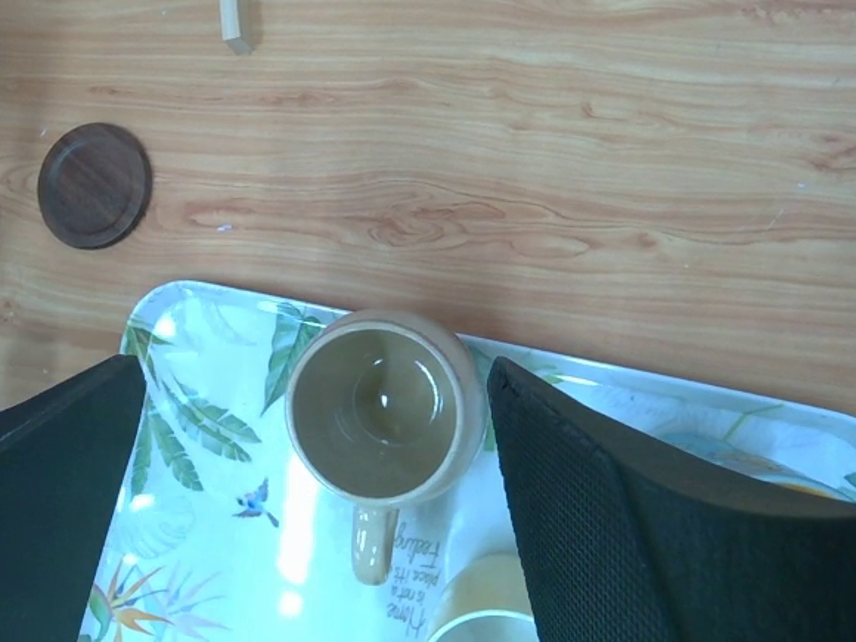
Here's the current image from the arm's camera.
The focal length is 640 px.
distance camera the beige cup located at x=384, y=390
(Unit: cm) roughly 36.9 cm
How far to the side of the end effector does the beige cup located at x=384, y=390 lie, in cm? right by 3.5 cm
